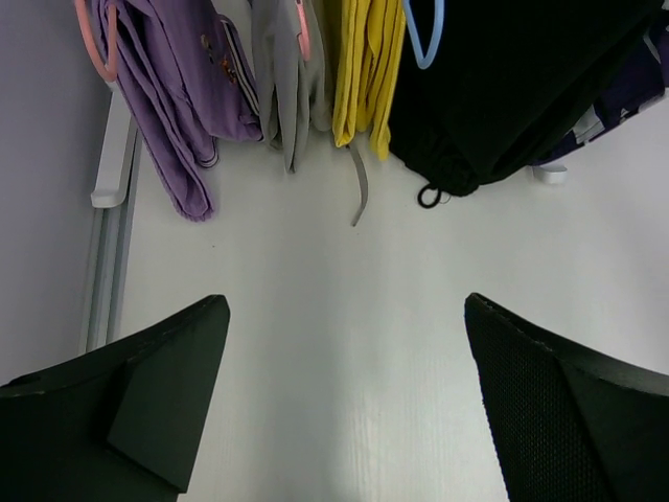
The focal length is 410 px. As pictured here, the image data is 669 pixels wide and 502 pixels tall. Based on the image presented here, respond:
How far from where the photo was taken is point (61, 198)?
45.6cm

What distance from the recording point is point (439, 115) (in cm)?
40.6

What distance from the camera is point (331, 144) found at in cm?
51.2

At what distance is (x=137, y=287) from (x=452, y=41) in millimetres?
416

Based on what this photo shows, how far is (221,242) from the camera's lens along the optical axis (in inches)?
18.85

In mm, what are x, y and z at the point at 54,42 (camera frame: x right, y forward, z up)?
(-318, 451, 234)

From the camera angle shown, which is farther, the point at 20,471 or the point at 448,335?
the point at 448,335

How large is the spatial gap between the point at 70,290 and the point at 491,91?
19.32 inches

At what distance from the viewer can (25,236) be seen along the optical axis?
40.3cm

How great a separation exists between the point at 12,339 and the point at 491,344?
0.449 metres

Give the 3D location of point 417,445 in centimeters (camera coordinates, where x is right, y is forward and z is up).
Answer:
(8.1, 42.5, -20.2)

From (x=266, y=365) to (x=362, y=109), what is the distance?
29.6 cm

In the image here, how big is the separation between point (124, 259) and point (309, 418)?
0.279 m

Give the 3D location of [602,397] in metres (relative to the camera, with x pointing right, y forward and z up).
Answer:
(0.044, 0.068, -0.025)

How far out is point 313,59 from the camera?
0.328 meters

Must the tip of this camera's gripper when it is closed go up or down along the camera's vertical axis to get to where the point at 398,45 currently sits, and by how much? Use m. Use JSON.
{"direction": "up", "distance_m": 0.183}

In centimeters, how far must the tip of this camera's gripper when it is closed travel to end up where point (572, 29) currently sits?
25.1

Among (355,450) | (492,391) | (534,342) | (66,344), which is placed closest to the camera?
(534,342)

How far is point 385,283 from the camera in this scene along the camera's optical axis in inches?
18.40

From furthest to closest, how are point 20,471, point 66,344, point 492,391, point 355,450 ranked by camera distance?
point 66,344 → point 355,450 → point 492,391 → point 20,471

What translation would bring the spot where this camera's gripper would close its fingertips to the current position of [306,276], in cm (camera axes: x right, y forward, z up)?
(-3.9, 32.0, -0.9)

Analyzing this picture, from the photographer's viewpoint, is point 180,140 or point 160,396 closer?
point 160,396

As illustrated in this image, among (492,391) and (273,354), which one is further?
(273,354)

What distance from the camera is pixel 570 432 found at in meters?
0.079

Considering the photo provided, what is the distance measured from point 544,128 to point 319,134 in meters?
0.262

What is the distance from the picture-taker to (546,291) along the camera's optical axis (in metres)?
0.467

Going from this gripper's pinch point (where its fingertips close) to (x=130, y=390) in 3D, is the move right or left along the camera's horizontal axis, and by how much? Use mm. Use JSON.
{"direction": "left", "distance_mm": 45}
